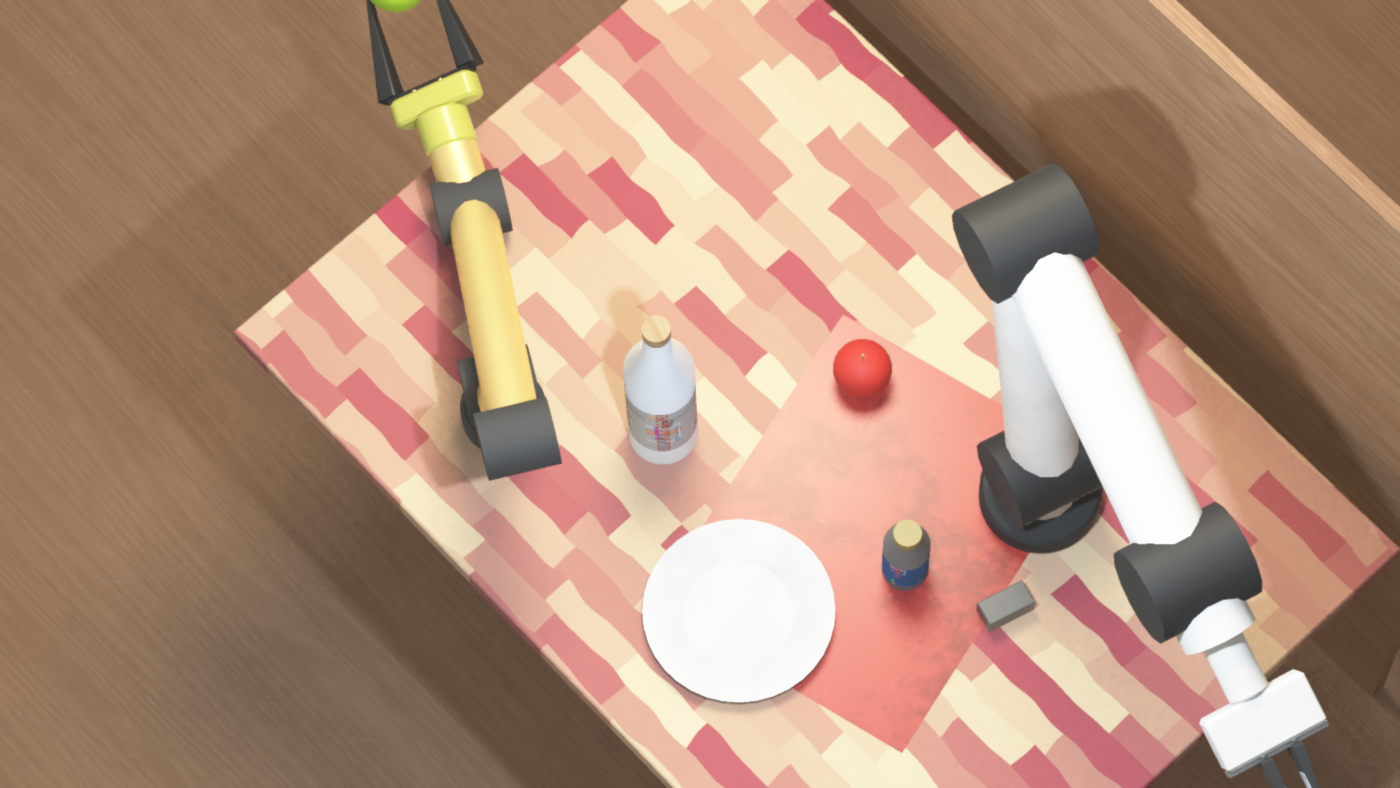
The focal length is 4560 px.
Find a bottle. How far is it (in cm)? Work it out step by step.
Position in the image: (660, 395)
Edge pixels: (625, 392), (695, 387)
Apparent size = sqrt((695 - 625)^2 + (392 - 387)^2) = 70 px
Real size: about 7.4 cm
Distance = focal length * real size / apparent size = 4560 * 7.4 / 70 = 482.1 cm
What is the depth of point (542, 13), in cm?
587.7
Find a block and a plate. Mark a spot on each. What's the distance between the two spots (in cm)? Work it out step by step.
Block: at (1005, 606), depth: about 488.8 cm
Plate: at (738, 610), depth: about 491.5 cm
Difference across the image: about 28.6 cm
Depth difference = 491.5 - 488.8 = 2.7 cm
Total distance = sqrt(difference across the image^2 + depth difference^2) = sqrt(28.6^2 + 2.7^2) = 28.7 cm
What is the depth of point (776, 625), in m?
4.908
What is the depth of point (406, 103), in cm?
507.2
